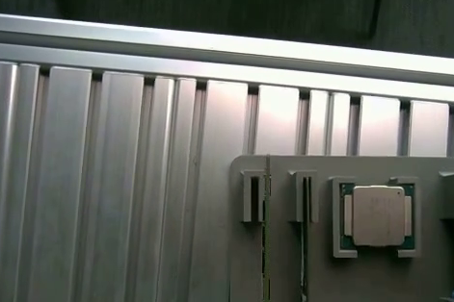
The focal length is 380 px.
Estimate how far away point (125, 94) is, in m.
0.287
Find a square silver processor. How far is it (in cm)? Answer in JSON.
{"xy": [379, 208], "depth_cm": 27.0}
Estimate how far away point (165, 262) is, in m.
0.284
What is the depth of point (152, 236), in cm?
28.5
